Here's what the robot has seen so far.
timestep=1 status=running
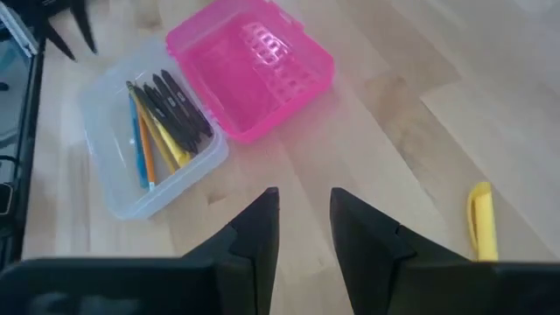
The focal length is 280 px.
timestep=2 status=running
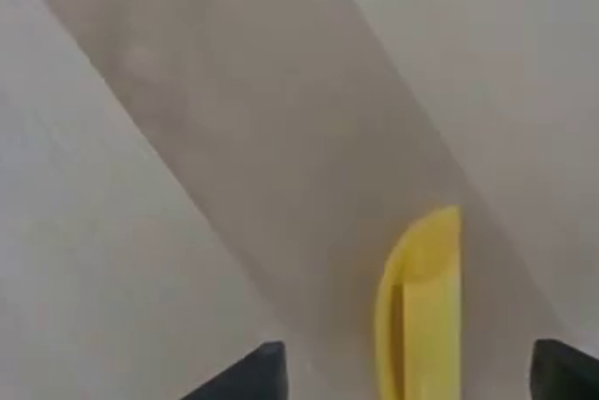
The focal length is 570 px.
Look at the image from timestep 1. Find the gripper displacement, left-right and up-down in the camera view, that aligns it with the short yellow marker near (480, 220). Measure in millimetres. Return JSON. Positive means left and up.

{"left_mm": -138, "up_mm": -61}

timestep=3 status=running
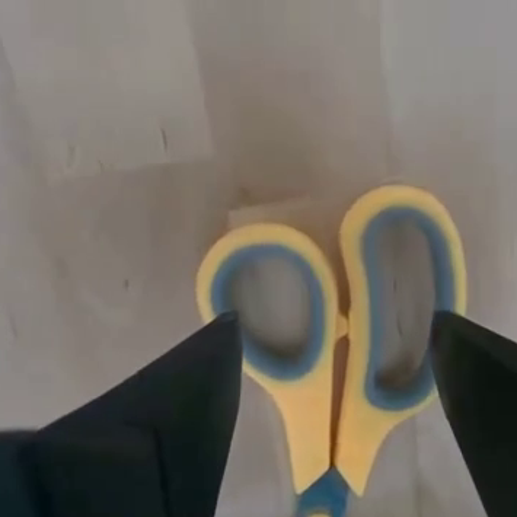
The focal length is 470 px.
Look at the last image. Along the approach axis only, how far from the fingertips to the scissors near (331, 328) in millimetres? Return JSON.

{"result_mm": 26}

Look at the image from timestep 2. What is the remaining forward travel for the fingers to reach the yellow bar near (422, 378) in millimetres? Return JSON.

{"result_mm": 9}

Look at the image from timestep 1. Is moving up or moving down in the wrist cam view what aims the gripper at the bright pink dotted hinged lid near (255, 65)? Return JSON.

{"result": "up"}

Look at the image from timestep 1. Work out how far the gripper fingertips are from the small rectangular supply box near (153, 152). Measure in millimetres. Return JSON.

{"result_mm": 275}

